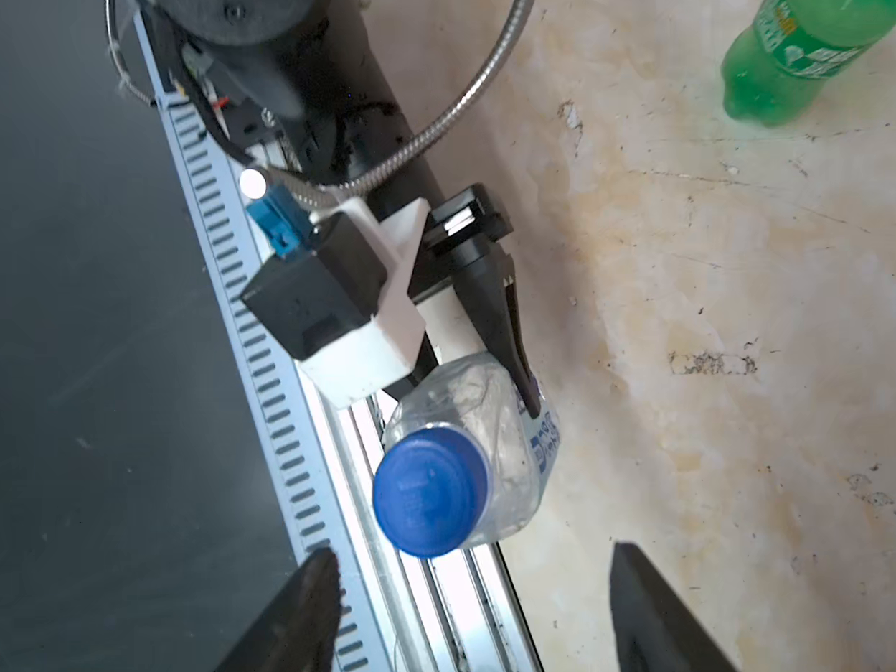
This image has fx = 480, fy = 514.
Which side of the fingers is the round blue plastic screw cap at pixel (430,491) on, and how far over?
Answer: 0.5 inches to the left
Which way is the slotted aluminium rail at pixel (261,362) from the fingertips, left or right, and how far?
(a) 6.3 inches to the right (b) 6.3 inches to the left
Answer: b
What depth does the camera see the round blue plastic screw cap at pixel (430,491) at?
(a) 5.3 inches (b) 2.9 inches
Answer: a
